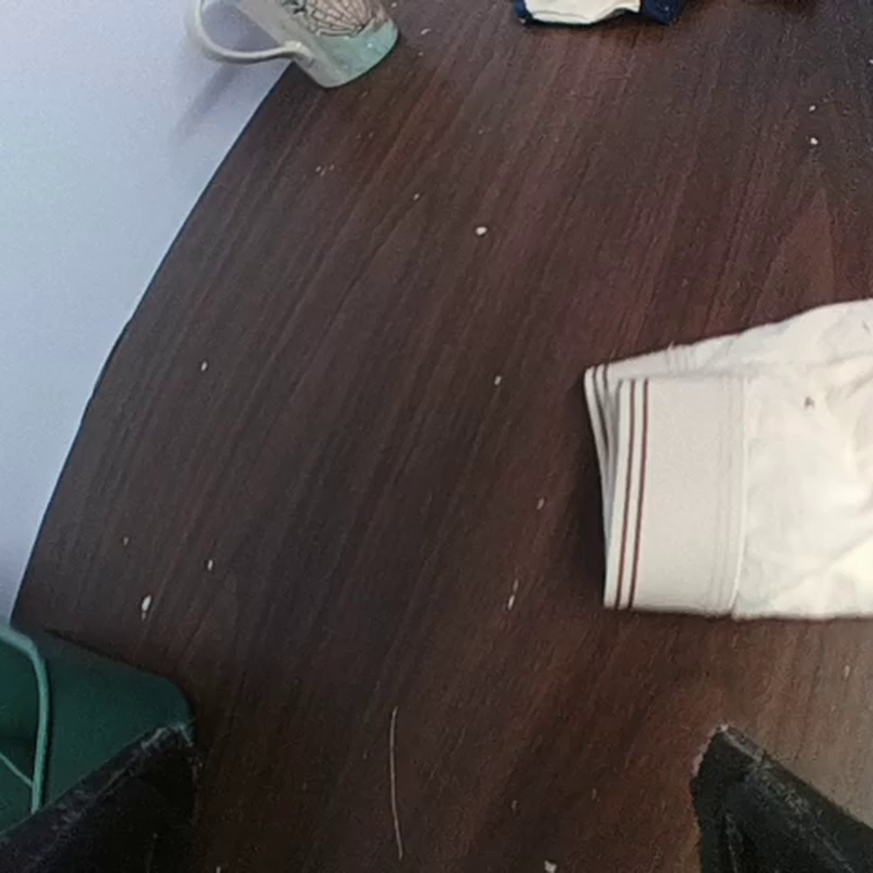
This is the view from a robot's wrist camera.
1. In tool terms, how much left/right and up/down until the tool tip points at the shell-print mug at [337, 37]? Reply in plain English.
Go 7.3 centimetres to the left and 20.2 centimetres up.
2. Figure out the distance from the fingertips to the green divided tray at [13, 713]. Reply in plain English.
Distance is 28.5 centimetres.
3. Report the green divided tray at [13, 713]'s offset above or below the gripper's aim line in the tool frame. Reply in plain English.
The gripper's vertical error to the green divided tray at [13, 713], expressed in its own frame, is 14.0 centimetres down.
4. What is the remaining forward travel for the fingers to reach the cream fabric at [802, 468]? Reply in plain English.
Looks like 6.4 centimetres.
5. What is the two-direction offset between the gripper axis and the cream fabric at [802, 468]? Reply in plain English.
9.3 centimetres to the right and 2.6 centimetres up should do it.
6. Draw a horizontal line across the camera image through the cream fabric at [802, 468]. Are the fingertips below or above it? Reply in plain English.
The fingertips appear below the cream fabric at [802, 468] in the camera image.
